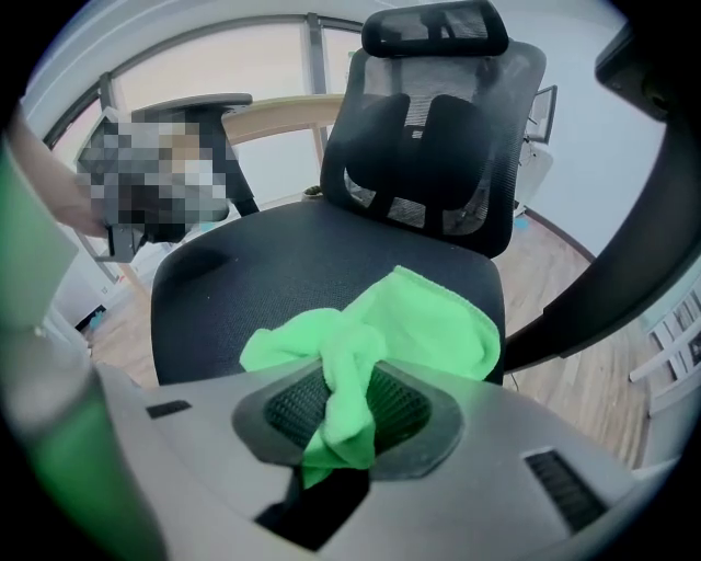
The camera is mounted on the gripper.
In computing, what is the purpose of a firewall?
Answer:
It monitors and filters network traffic to block unauthorised access.
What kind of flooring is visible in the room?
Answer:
Light wood-look planks
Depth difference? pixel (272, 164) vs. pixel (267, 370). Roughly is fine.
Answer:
From the viewpoint, pixel (272, 164) is farther than pixel (267, 370) by approximately 1.16 m.
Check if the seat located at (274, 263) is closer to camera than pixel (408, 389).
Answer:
No
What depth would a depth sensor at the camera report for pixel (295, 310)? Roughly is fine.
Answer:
Looking through the camera, pixel (295, 310) is about 0.16 m away.
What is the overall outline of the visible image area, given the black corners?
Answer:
Rounded, like a circle
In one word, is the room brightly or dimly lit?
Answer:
Brightly
